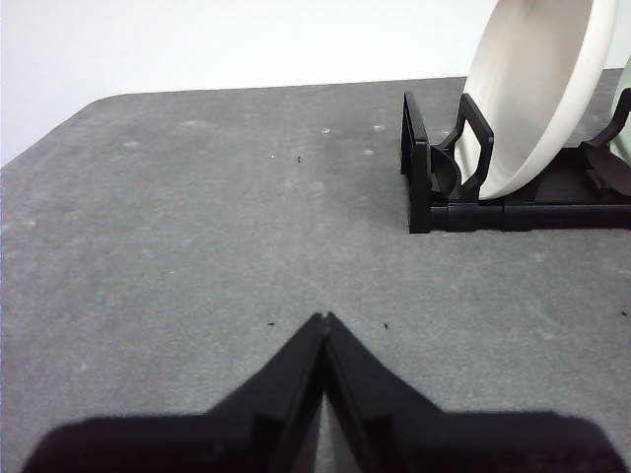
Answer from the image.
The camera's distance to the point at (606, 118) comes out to 51.8 cm.
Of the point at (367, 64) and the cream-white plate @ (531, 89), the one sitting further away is the point at (367, 64).
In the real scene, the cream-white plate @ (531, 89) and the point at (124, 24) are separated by 57.9 cm, point to point.
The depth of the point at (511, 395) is 23.4 cm.
